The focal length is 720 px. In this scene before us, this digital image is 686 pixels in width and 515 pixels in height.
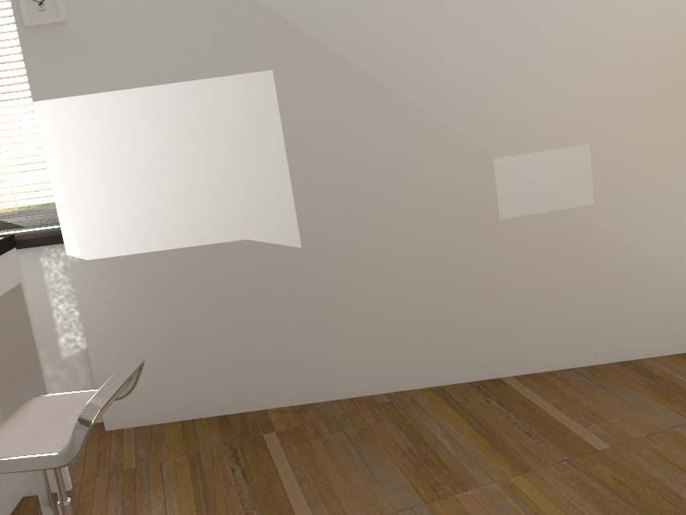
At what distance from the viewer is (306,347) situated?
358 centimetres

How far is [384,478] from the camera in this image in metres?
2.90

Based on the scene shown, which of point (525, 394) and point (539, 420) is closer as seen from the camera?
point (539, 420)

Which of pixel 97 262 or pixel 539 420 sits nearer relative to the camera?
pixel 539 420

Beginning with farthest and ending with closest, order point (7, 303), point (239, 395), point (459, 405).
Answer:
1. point (239, 395)
2. point (459, 405)
3. point (7, 303)

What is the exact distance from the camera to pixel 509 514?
8.39 feet

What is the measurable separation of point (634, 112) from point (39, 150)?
9.58 ft

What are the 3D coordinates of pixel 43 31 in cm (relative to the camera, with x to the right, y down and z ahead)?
(-133, -101, 319)

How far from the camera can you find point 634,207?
3.46 metres

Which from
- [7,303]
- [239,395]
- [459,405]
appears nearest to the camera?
[7,303]

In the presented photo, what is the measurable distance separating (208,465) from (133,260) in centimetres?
102

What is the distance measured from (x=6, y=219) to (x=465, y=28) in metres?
2.45

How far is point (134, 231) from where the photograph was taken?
135 inches

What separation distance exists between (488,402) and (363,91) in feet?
5.17

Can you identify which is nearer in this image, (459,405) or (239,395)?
(459,405)

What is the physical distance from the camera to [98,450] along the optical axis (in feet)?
11.4

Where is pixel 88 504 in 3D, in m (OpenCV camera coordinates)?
(-1.05, 1.02, 3.00)

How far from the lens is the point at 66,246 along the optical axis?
343 centimetres

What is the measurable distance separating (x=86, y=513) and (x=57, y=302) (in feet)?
3.67

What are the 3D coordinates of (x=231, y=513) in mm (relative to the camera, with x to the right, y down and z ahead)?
(-430, 989, 2801)

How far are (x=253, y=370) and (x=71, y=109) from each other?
4.93ft

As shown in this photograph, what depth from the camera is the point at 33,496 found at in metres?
3.14

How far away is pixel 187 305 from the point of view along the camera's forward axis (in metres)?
3.52
